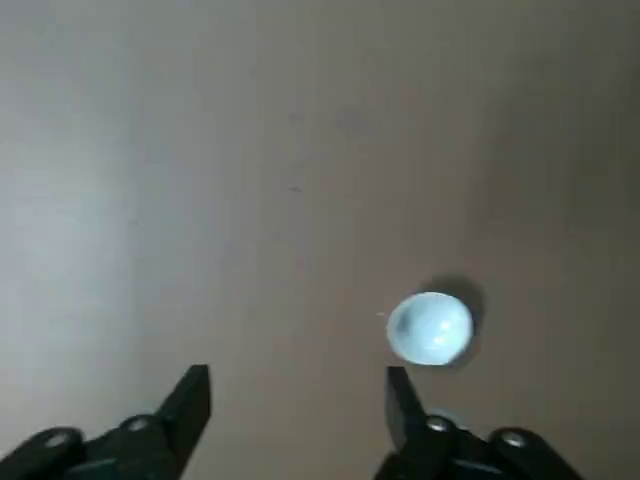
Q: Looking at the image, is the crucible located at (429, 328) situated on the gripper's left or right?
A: Right
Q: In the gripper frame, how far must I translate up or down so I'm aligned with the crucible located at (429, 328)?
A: Down by 3.8 cm
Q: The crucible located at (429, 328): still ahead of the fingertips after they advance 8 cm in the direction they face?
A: Yes
